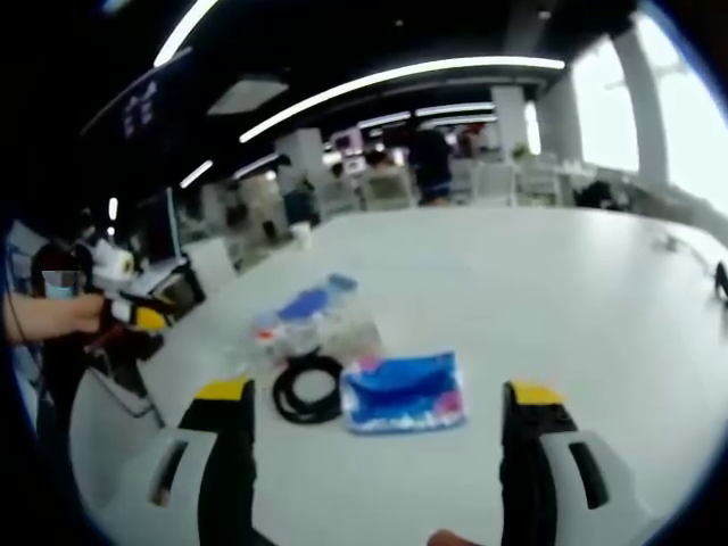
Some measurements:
0.1 metres — is the small blue packet located at (404, 390) closer than that to the camera?
no
Checking: how far is the surface at (217, 215) from my camera right now?
Maybe 4.16 metres.
Depth reading at the surface at (474, 396)?
It's about 0.24 metres away.
How far off is the surface at (413, 126) from the small blue packet located at (404, 390)?
Best guess: 2.46 metres.
Say whether the surface at (347, 198) is located less than 3.8 metres from the camera that shot this.
yes
